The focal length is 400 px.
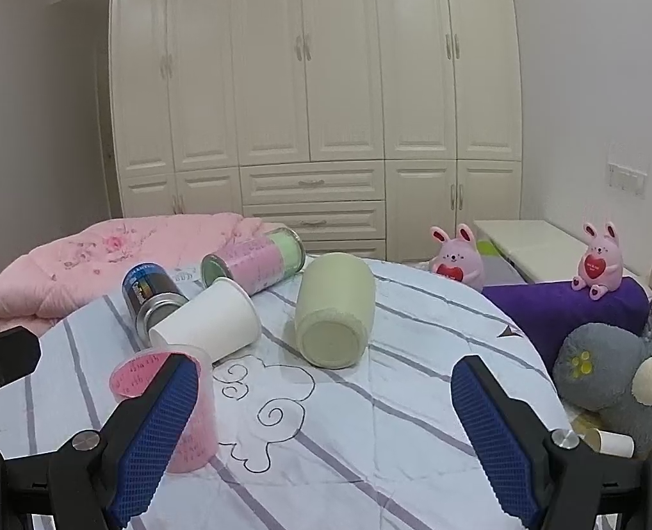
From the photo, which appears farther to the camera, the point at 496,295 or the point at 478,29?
the point at 478,29

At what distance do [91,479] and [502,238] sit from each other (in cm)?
161.6

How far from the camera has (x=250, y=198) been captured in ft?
6.974

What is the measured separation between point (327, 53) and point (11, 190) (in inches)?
90.64

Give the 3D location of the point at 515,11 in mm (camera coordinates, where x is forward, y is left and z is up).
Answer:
(1655, -1041, 1380)

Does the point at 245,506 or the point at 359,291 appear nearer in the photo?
the point at 245,506

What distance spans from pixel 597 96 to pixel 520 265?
0.736 m

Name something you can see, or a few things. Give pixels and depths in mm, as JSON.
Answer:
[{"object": "pink cup", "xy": [198, 436], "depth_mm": 224}]

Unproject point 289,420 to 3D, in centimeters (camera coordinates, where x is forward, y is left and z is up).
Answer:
(27.4, 2.6, -11.4)

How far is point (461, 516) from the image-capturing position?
0.595ft

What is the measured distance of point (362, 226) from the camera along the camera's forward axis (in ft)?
7.013

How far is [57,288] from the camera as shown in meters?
0.908

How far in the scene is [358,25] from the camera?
1.780 m

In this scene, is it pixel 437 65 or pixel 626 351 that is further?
pixel 437 65

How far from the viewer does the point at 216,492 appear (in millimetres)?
207

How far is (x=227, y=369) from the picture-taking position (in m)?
0.339

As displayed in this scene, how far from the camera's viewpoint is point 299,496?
0.673ft

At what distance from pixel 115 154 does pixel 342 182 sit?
1374 mm
